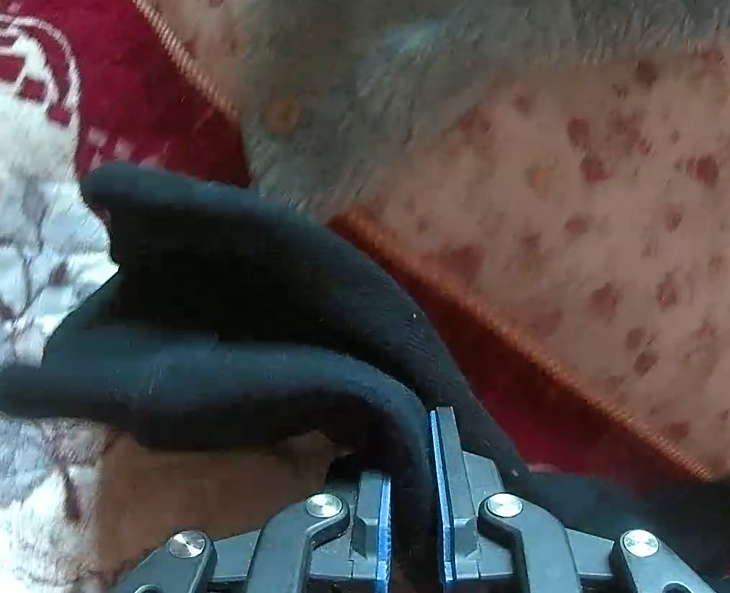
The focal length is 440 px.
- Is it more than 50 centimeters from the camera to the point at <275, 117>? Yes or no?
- No
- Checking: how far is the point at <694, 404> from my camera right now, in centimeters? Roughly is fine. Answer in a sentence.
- Relative to the camera, the point at <694, 404> sits at a depth of 31 centimeters.
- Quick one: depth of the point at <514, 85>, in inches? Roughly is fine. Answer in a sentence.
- Relative to the camera, the point at <514, 85> sits at a depth of 11 inches.
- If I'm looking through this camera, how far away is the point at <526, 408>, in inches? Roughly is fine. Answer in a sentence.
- The point at <526, 408> sits 13 inches from the camera.
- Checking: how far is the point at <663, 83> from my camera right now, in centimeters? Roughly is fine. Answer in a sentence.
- Looking through the camera, the point at <663, 83> is about 26 centimeters away.
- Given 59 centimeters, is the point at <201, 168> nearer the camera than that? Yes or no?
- Yes
